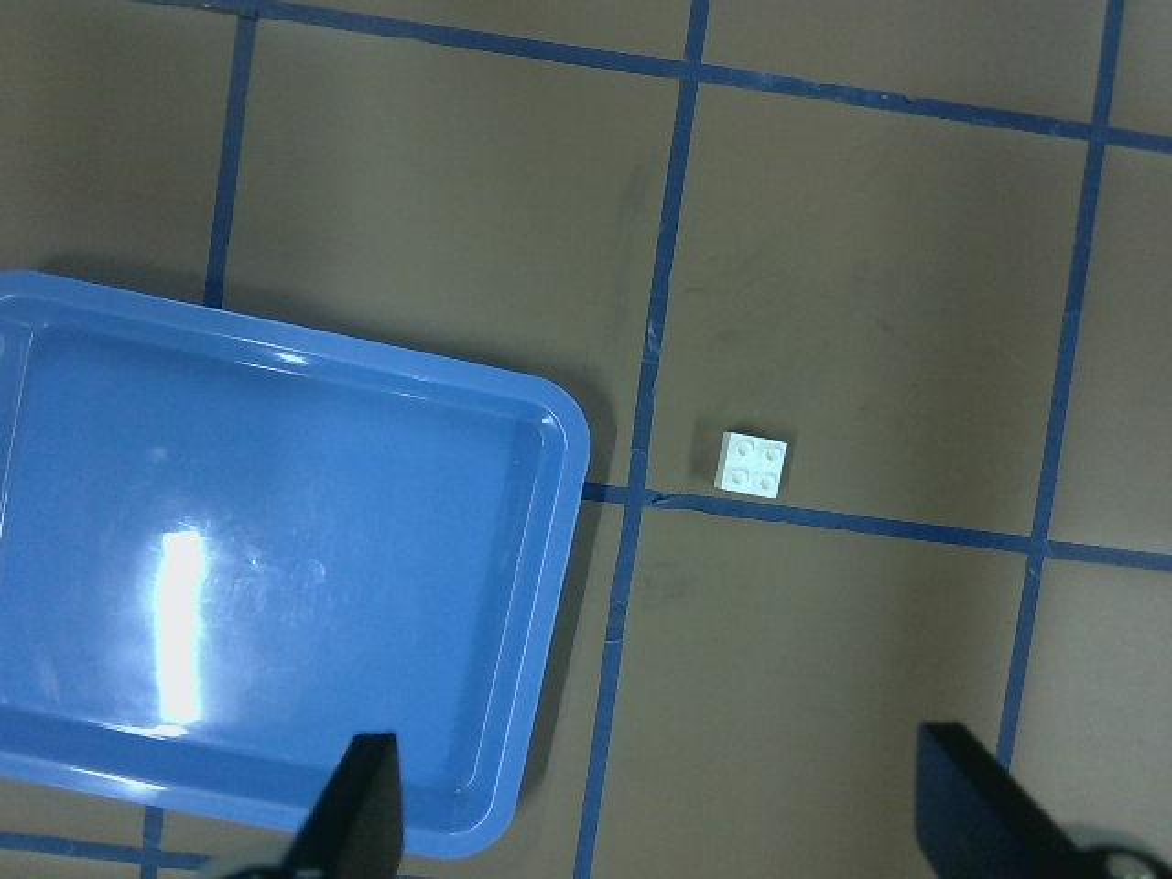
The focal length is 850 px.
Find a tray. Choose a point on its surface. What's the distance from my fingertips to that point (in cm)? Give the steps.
Where the fingertips would meet: pixel (652, 746), depth ≈ 16.0 cm
Tray: pixel (286, 539), depth ≈ 47.8 cm
Ahead = object depth − fingertip depth = 47.8 − 16.0 = 31.8 cm
Right of the fingertips ≈ -18.2 cm
Down from the fingertips ≈ -0.2 cm
Straight-line distance = √(ahead² + right² + down²) = √(31.8² + (-18.2)² + (-0.2)²) = 36.6 cm
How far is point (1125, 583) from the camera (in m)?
0.500
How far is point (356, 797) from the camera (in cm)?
12.3
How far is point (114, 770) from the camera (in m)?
0.453
